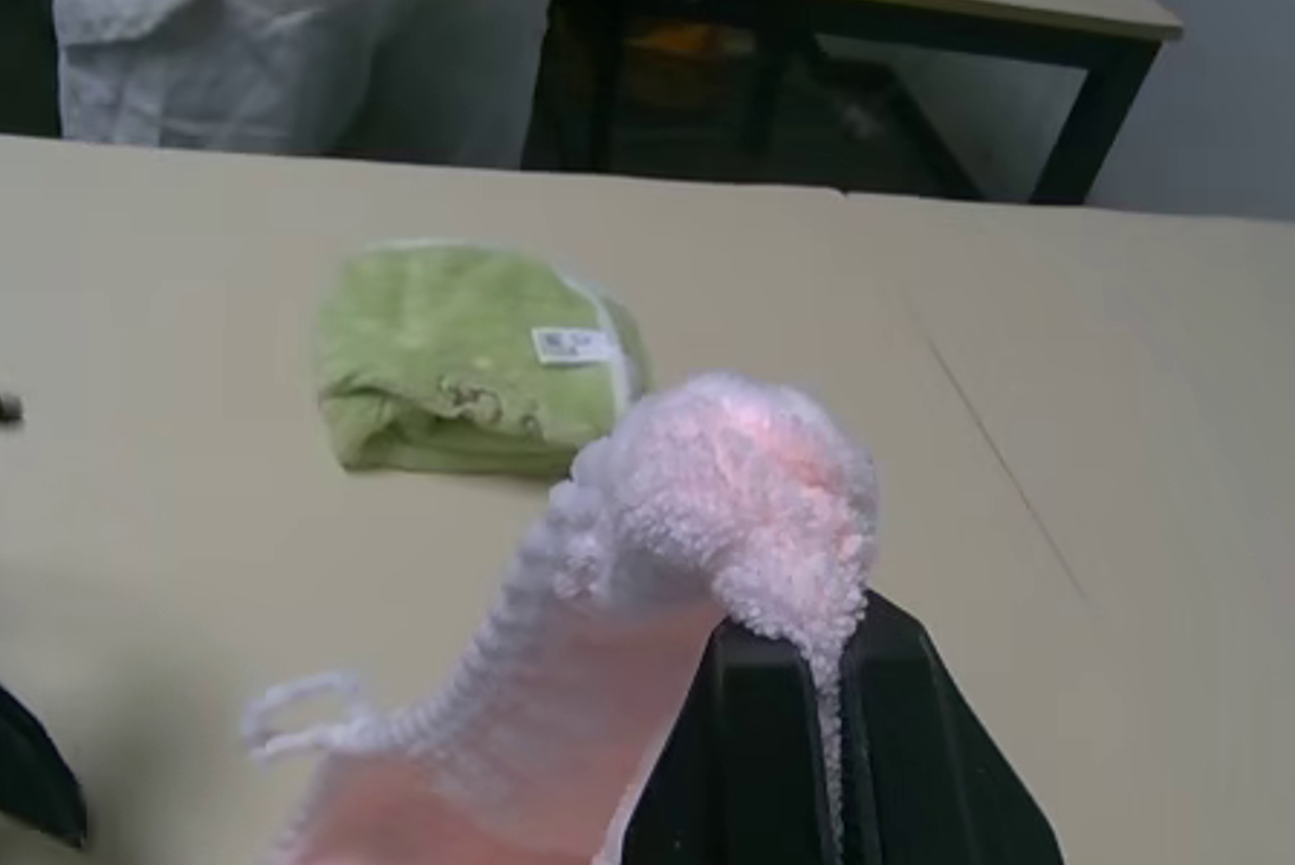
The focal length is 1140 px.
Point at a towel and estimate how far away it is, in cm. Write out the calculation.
Position in the image: (466, 357)
Opposite edges: (318, 351), (647, 363)
Span in the image = sqrt((647 - 318)^2 + (363 - 351)^2) = 329 px
True span ≈ 15.6 cm
Depth = focal length * true span / span in the image = 1140 * 15.6 / 329 = 54.1 cm
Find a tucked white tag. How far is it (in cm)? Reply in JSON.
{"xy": [556, 348], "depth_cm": 53.2}
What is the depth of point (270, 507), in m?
0.48
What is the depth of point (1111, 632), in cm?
54.8
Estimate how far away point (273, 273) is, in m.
0.58
